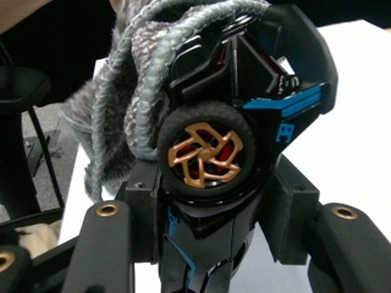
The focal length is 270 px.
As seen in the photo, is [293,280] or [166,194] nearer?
[166,194]

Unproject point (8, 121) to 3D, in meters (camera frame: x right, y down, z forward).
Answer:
(-0.276, -0.037, 0.377)

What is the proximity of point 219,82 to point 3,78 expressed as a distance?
0.385 m

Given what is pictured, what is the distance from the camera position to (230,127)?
0.215ft

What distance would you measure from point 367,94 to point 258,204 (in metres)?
0.329

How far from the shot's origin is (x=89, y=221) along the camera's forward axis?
0.061m

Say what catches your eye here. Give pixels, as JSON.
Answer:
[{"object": "sock cuff", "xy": [134, 91]}]

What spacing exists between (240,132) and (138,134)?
3.1 centimetres

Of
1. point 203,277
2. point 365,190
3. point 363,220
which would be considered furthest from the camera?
point 365,190

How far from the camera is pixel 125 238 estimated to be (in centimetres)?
5.6

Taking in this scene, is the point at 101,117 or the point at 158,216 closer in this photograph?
the point at 158,216

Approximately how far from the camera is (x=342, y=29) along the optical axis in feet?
1.625

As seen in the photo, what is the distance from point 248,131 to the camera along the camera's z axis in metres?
0.066

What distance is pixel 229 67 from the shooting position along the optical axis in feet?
0.217

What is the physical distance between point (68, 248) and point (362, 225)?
6.9 cm

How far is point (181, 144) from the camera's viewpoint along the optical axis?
0.220 ft

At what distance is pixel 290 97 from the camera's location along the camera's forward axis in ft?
0.213

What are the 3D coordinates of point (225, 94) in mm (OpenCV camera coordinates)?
(7, -13, 67)
